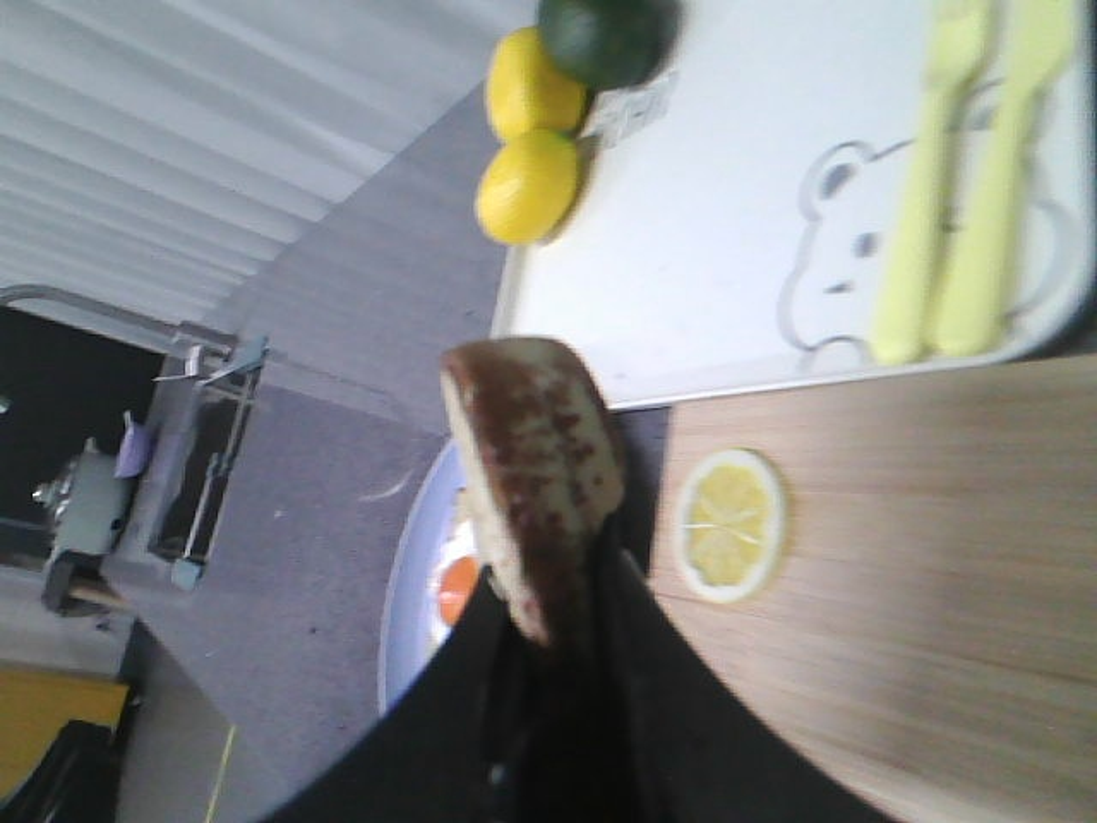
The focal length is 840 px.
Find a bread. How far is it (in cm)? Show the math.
Location: (542, 458)
Edges: (513, 338), (585, 651)
Size in the image = sqrt((585 - 513)**2 + (651 - 338)**2) = 321 px
Actual size ~ 4.1 cm
Distance from the camera = focal length * actual size / size in the image = 840 * 4.1 / 321 = 10.7 cm
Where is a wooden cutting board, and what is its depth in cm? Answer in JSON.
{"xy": [916, 643], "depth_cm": 24.8}
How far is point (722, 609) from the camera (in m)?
0.314
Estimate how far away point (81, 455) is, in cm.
197.0
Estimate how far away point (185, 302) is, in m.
1.677
